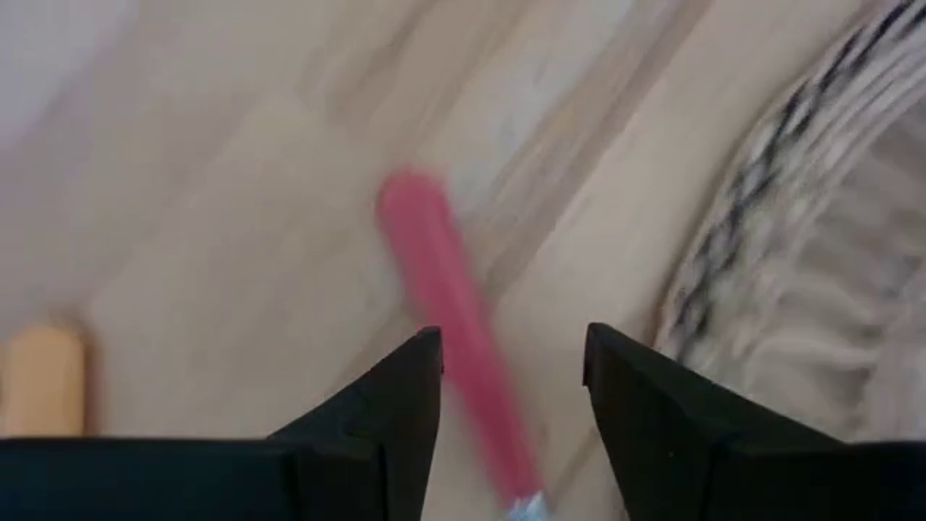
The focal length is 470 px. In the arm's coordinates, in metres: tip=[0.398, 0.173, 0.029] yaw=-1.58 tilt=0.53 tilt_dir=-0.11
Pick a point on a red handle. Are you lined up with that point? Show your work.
Red handle: pixel (440, 313)
Where the gripper would land: (497, 342)
Error right in the image ≈ -0.016 m
Error up in the image ≈ 0.009 m
Image right, in the arm's axes = (cos(yaw), sin(yaw)) = (cos(-1.58), sin(-1.58)) = (-0.009, -1.000)
Image up, in the arm's axes = (-sin(yaw), cos(yaw)) = (1.000, -0.009)
Move = error right * image right + error up * image up = -0.016 * (-0.009, -1.000) + 0.009 * (1.000, -0.009) = (0.009, 0.016) m
New position = tip + move = (0.398, 0.173) + (0.009, 0.016) = (0.407, 0.189) m
Distance to move = sqrt(0.009^2 + 0.016^2) = 0.018 m
Lined up (within 0.02 m)? 0.018 < 0.02, so yes
